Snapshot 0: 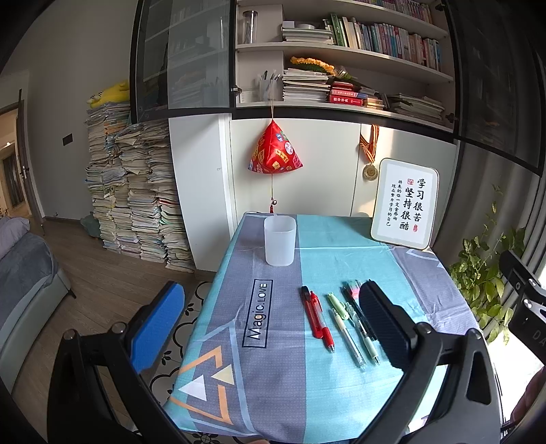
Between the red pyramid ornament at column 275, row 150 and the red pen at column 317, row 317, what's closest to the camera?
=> red pen
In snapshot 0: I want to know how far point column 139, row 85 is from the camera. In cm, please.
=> 28.0
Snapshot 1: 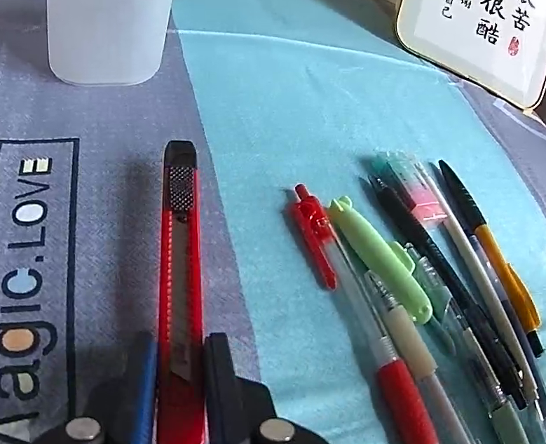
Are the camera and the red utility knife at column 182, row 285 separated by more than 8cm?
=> Yes.
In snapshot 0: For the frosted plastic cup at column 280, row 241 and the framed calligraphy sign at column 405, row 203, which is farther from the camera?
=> framed calligraphy sign
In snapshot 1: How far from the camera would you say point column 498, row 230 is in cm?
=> 24.5
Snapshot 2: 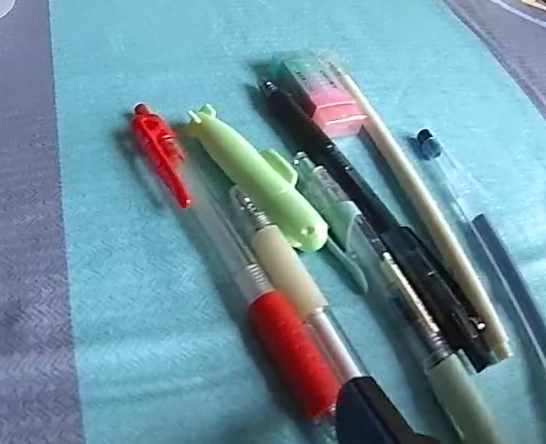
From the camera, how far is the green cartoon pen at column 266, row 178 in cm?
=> 16.9
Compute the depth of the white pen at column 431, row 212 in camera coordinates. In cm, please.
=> 18.5
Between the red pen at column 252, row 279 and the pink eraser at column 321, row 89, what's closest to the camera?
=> red pen
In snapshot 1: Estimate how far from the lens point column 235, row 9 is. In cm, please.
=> 32.0
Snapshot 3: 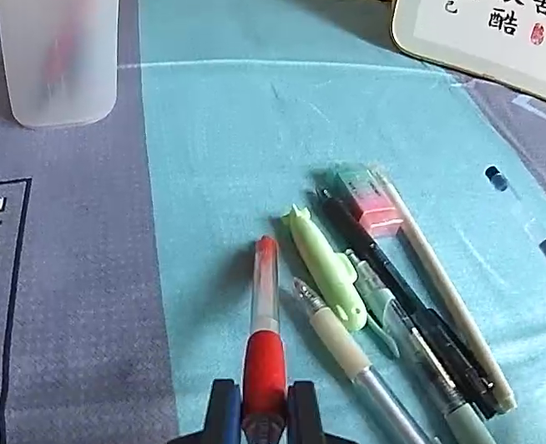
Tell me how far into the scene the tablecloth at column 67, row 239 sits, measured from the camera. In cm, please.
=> 21.6
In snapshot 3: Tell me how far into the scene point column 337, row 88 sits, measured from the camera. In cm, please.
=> 35.2
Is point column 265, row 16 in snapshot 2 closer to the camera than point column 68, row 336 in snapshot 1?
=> No.
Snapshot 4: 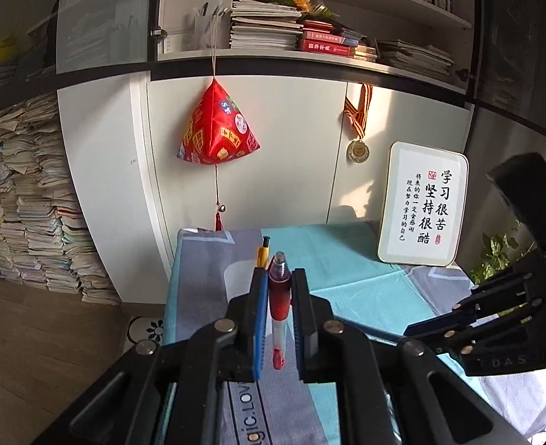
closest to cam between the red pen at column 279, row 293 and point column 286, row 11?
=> red pen at column 279, row 293
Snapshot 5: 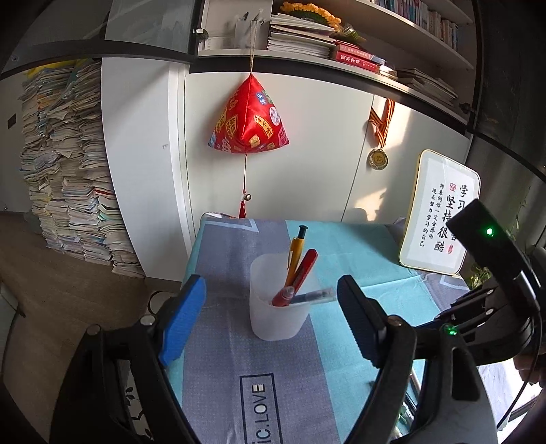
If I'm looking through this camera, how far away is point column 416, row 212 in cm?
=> 33.8
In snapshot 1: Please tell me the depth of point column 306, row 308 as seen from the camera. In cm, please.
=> 16.4
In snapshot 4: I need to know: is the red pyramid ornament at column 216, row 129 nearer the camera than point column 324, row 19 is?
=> Yes.
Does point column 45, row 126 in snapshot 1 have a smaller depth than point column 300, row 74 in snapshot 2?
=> Yes.
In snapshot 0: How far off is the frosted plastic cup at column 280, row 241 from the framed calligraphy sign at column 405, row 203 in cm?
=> 37.6
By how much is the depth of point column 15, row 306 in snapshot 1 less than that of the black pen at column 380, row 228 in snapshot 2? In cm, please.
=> 5.1
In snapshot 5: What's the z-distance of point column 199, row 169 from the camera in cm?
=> 57.9
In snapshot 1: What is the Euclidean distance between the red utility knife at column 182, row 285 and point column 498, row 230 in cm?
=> 20.6
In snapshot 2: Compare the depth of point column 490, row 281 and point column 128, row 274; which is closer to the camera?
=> point column 128, row 274
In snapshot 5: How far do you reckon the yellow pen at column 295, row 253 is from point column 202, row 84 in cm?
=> 49.0
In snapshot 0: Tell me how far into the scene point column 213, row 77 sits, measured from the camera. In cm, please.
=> 56.4
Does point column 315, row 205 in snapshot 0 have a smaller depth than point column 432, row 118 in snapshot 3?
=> No.
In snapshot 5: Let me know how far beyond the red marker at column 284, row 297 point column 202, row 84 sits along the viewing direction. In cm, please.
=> 25.1
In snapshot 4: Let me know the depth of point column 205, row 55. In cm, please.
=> 51.8
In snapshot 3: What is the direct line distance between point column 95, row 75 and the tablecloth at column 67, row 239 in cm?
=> 10.3
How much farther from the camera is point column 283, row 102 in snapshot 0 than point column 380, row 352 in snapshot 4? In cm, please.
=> 64.7
